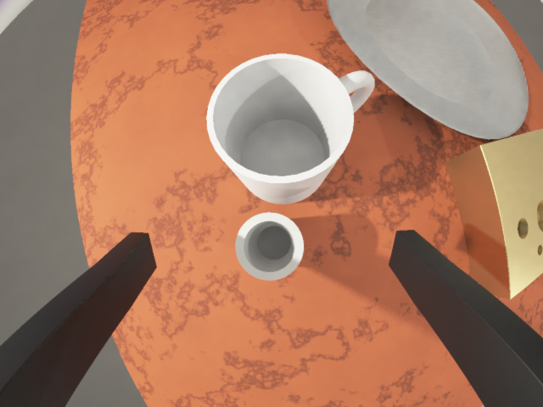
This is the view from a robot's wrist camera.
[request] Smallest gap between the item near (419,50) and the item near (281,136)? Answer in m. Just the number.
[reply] 0.031
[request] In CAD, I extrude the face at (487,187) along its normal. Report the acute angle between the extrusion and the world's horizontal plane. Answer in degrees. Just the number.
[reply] 0
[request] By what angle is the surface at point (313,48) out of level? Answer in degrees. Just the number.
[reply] 0
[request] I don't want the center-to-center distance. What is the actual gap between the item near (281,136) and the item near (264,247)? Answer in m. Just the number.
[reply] 0.010
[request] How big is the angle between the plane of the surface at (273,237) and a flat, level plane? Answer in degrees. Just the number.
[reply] 0
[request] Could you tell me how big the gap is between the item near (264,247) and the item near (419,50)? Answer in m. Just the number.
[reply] 0.129
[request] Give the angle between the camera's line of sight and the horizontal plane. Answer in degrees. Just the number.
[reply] 83
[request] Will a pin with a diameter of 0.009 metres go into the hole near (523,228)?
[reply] yes
